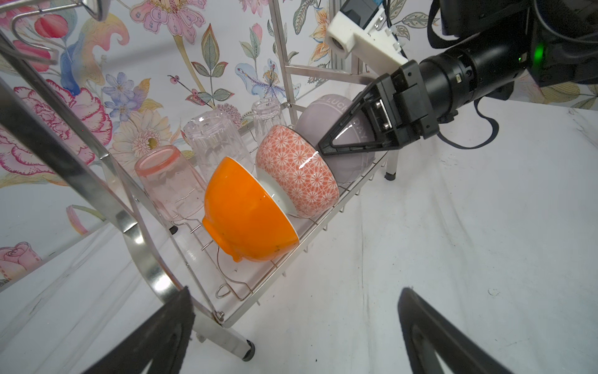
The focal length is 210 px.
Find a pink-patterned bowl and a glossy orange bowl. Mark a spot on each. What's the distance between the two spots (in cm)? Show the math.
Pink-patterned bowl: pixel (297, 168), depth ≈ 21.0 cm
Glossy orange bowl: pixel (246, 213), depth ≈ 19.0 cm
Offset in the image plane ≈ 6.1 cm
Depth offset = 21.0 − 19.0 = 2.0 cm
Total distance = √(offset in the image plane² + depth offset²) = √(6.1² + 2.0²) = 6.4 cm
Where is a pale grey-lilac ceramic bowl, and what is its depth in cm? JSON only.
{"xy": [320, 110], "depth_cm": 25.3}
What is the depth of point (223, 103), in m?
0.552
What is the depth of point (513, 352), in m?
0.187
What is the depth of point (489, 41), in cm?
19.3
